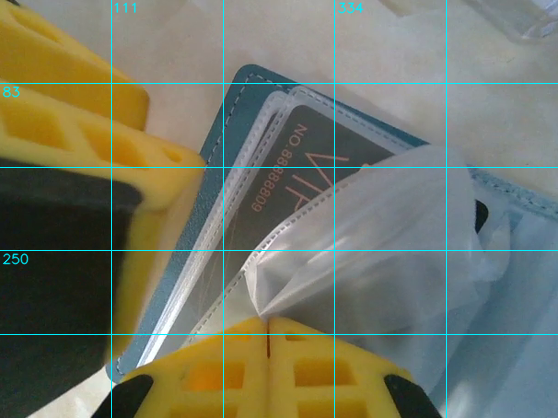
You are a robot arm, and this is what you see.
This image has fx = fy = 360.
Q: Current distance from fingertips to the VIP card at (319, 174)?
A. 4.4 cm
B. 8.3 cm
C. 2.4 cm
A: A
